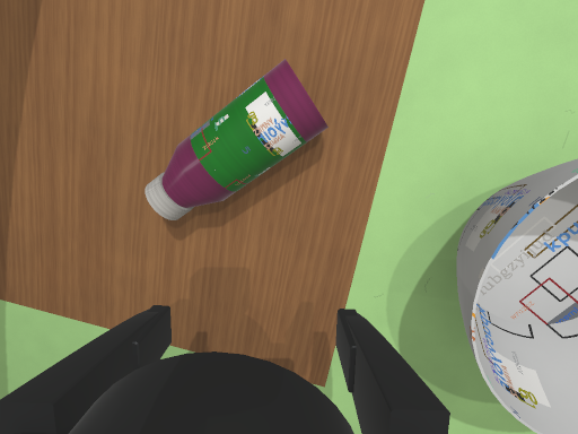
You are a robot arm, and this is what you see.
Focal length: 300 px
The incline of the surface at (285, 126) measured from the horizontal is 26 deg.
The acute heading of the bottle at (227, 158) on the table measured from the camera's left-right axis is 34 deg.
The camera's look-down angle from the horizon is 74 deg.
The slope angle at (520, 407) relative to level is 81 deg.
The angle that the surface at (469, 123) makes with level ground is 0 deg.
